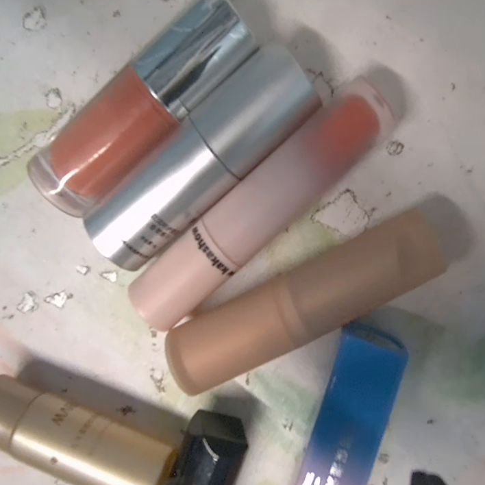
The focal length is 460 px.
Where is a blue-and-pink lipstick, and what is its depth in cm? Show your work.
Position in the image: (346, 447)
Opposite edges: (302, 458), (369, 479)
Span in pixels = √((369 − 302)² + (479 − 458)²) = 70 px
Actual span ≈ 1.9 cm
Depth = focal length × actual span ÷ span in pixels = 460 × 1.9 ÷ 70 = 12.5 cm
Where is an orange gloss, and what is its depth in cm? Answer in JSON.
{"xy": [140, 120], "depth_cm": 13.2}
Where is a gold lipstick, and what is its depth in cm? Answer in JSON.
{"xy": [68, 441], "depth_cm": 14.1}
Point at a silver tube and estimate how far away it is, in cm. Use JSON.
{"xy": [202, 157], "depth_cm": 12.9}
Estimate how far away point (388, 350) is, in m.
0.128
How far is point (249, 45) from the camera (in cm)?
13.2
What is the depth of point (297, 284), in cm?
13.2
